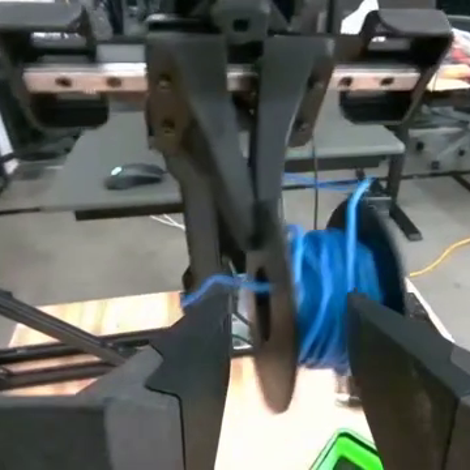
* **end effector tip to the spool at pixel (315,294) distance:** 1.8 centimetres
